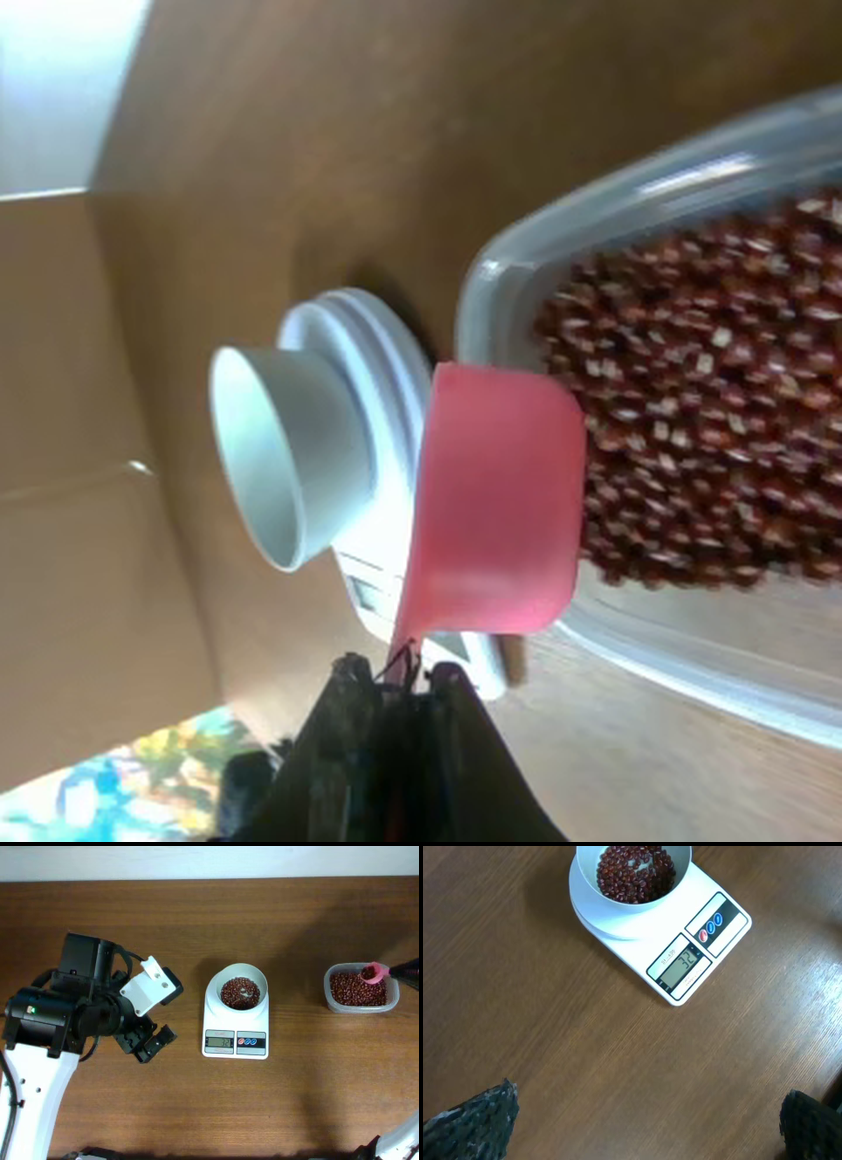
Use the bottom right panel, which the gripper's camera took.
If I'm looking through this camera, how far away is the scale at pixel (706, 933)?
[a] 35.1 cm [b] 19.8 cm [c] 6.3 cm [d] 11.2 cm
[a]
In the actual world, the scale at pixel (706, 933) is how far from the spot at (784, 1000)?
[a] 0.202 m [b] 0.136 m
[b]
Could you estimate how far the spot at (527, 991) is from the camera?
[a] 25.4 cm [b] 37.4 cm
[b]
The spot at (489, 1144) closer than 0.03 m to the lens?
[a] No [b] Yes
[a]
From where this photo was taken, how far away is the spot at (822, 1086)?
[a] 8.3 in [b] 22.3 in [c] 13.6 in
[c]
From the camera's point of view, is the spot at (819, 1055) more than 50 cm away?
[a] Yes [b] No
[b]
